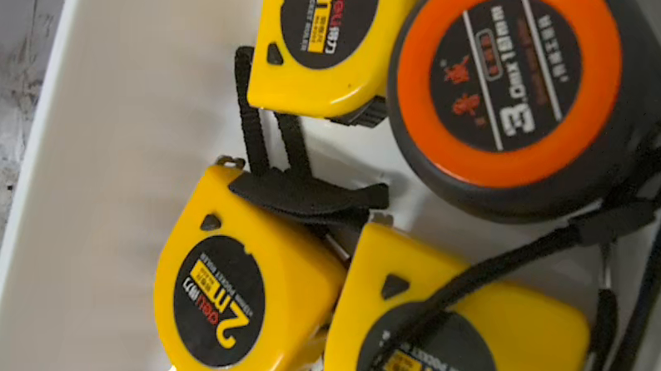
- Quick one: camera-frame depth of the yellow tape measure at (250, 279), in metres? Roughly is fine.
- 0.15 m
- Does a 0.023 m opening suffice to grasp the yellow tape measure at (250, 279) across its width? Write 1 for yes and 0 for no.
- 0
